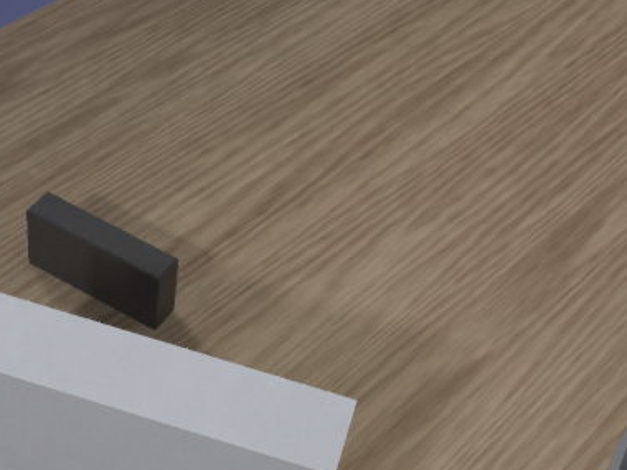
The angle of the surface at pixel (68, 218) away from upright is 89°.
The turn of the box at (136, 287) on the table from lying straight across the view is 28°.
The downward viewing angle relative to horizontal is 45°.
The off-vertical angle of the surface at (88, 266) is 0°.
